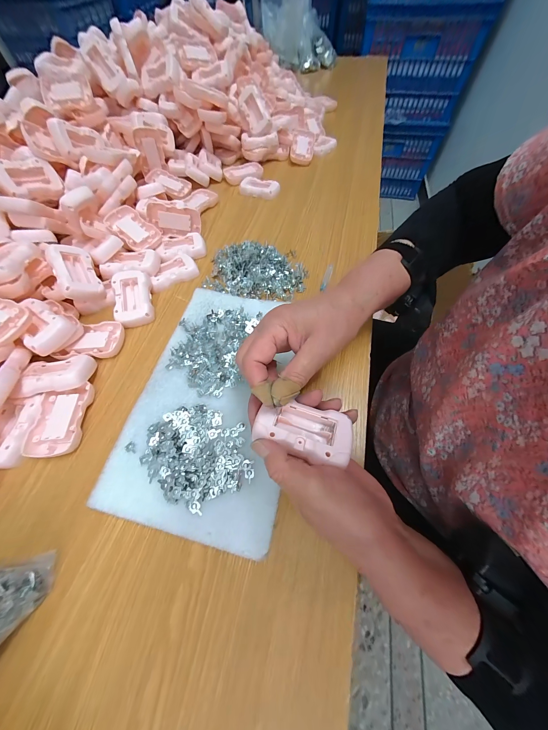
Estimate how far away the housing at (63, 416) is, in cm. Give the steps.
Edge pixels: (91, 384), (23, 455)
Real span ≈ 11.6 cm
Apparent span = sqrt((91 - 23)^2 + (455 - 384)^2) = 98 px
Focal length ≈ 240 px
Distance from the camera = focal length * real span / apparent span = 240 * 11.6 / 98 = 28.4 cm
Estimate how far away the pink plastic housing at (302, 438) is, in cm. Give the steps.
Edge pixels: (254, 421), (352, 445)
Real span ≈ 9.0 cm
Apparent span = sqrt((352 - 254)^2 + (445 - 421)^2) = 101 px
Distance from the camera = focal length * real span / apparent span = 240 * 9.0 / 101 = 21.4 cm
